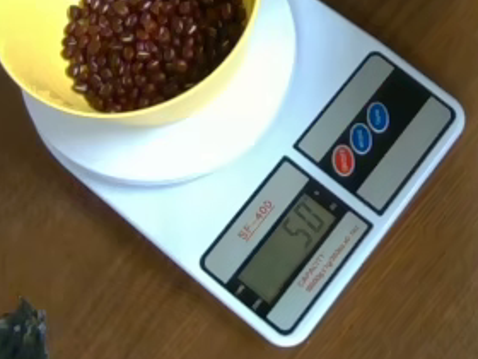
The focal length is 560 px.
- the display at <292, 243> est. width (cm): 2.1
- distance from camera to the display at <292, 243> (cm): 27.1
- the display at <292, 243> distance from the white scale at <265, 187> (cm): 3.1
